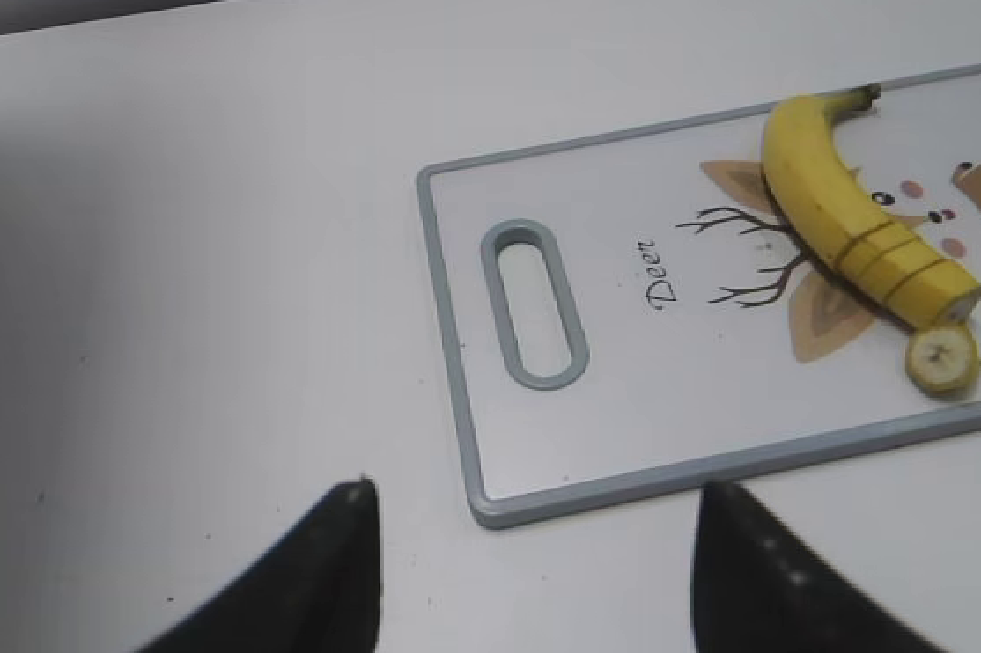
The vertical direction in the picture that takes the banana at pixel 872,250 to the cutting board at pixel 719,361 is down.
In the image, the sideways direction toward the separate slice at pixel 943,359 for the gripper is right.
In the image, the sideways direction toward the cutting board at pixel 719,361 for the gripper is right.
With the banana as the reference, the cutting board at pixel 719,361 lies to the left in the picture.
